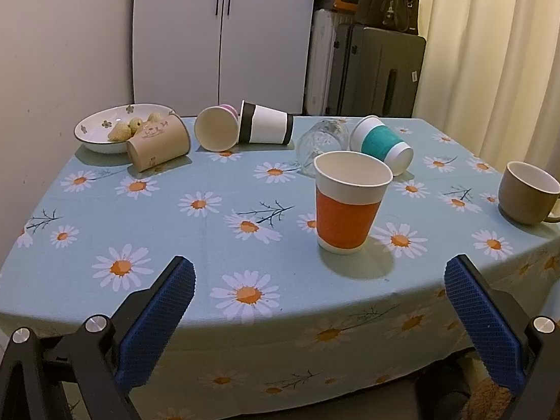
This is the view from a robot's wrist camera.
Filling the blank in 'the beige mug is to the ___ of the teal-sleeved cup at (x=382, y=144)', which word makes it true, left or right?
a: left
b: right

b

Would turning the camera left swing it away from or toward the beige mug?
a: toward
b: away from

b

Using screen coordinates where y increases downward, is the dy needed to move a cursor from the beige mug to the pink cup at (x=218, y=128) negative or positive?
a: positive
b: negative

b

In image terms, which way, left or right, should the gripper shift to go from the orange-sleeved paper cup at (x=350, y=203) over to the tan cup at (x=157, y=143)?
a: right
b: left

b

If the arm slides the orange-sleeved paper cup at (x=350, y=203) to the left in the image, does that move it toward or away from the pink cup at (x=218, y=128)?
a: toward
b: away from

a

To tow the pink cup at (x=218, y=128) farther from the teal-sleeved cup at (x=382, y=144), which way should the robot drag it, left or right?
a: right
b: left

b

